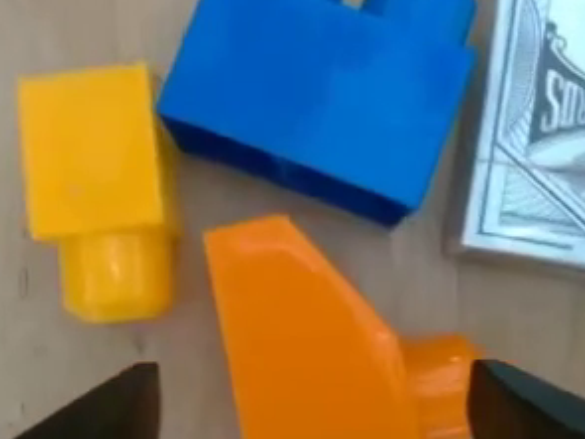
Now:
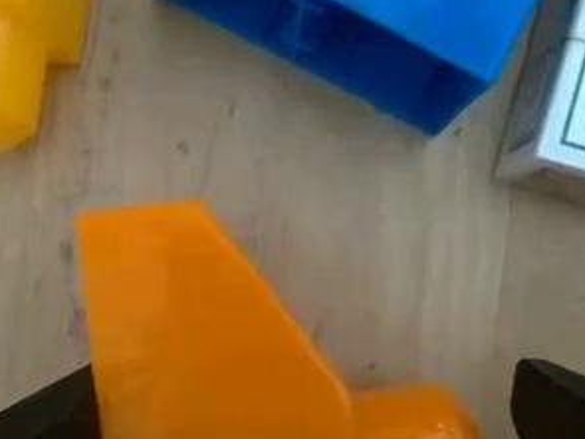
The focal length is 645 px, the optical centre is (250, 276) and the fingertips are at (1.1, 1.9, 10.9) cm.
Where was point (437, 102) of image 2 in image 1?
[390, 212]
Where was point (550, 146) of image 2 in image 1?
[470, 236]
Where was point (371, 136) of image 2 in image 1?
[350, 235]
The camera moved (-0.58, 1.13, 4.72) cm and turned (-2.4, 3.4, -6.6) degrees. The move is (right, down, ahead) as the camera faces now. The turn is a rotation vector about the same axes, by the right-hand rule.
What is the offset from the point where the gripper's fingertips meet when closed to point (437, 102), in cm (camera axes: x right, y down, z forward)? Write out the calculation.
In image 1: (390, 212)
Lens distortion: small
Corrected for the turn = (390, 212) rotated by (2.4, -3.4, 6.6) degrees = (359, 200)
Shift in y = 200 − 102 = 98 px
Pixels from centre = 200 − 276 = -76 px
Depth = (focal length × move down − pixels from centre × move ahead) ÷ shift = (645 × 1.13 − (-76) × 4.72) ÷ 98 = (728.85 − (-358.72)) ÷ 98 = 1087.57 ÷ 98 = 11.1 cm
Right of the camera = (x − centre x) × depth ÷ focal length = (437 − 250) × 11.1 ÷ 645 = 3.2 cm
Down from the camera = (y − centre y) × depth ÷ focal length = (102 − 276) × 11.1 ÷ 645 = -3.0 cm
Offset = (right, down, depth) − fingertips = (3.2, -3.0, 11.1) − (1.1, 1.9, 10.9) = (2.1, -4.9, 0.2) cm
Between the fingers? no
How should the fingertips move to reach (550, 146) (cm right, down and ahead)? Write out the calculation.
In image 1: (470, 236)
Lens distortion: small
Corrected for the turn = (470, 236) rotated by (2.4, -3.4, 6.6) degrees = (433, 233)
Shift in x = 433 − 550 = -117 px
Pixels from centre = 433 − 250 = 183 px
Depth = (focal length × move right − pixels from centre × move ahead) ÷ shift = (645 × (-0.58) − 183 × 4.72) ÷ (-117) = (-374.1 − 863.76) ÷ (-117) = -1237.86 ÷ (-117) = 10.6 cm
Right of the camera = (x − centre x) × depth ÷ focal length = (550 − 250) × 10.6 ÷ 645 = 4.9 cm
Down from the camera = (y − centre y) × depth ÷ focal length = (146 − 276) × 10.6 ÷ 645 = -2.1 cm
Offset = (right, down, depth) − fingertips = (4.9, -2.1, 10.6) − (1.1, 1.9, 10.9) = (3.8, -4.0, -0.3) cm
Between the fingers? no
